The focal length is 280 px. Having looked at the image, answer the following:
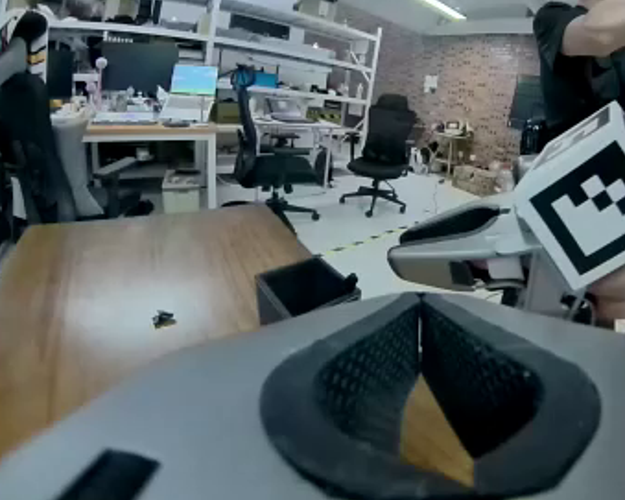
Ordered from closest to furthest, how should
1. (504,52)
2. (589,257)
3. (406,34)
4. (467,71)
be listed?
(589,257) → (504,52) → (467,71) → (406,34)

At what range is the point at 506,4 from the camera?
234.5 centimetres

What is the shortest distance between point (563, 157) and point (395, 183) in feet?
11.74

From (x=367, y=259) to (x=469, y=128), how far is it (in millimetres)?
3442

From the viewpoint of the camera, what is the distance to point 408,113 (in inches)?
93.56

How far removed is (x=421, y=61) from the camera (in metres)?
4.16

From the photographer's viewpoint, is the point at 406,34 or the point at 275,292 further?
the point at 406,34

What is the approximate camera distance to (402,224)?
242.9 cm

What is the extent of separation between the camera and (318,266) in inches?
16.77

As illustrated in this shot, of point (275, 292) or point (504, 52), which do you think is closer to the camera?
point (275, 292)

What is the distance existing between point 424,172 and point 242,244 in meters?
4.06

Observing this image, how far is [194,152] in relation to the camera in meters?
2.75

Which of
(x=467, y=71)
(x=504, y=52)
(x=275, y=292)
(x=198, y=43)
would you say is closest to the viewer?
(x=275, y=292)

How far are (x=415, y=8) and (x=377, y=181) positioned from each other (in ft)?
12.05

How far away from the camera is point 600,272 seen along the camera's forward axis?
8.6cm

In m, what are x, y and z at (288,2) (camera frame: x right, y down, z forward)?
(-0.717, -3.851, 3.527)

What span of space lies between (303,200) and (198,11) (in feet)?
10.45

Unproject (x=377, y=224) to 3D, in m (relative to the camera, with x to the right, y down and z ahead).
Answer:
(0.548, -0.213, 2.402)

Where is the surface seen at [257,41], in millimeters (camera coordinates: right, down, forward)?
(-1068, -3015, 3617)

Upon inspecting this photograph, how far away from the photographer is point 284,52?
256.7 centimetres

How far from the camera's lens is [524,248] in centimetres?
11.8

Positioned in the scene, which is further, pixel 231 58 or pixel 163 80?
pixel 231 58

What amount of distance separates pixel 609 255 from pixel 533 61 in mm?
4621
